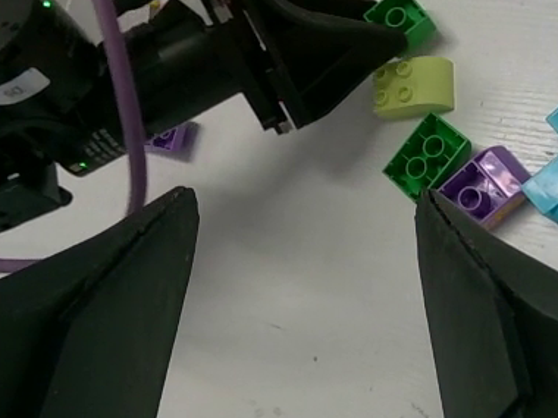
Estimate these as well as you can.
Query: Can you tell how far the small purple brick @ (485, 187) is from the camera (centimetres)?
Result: around 31.9 centimetres
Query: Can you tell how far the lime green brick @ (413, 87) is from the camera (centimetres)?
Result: around 35.4 centimetres
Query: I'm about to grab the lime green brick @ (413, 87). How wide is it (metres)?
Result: around 0.049 metres
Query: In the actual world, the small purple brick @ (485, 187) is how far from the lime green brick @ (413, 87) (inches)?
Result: around 3.0 inches
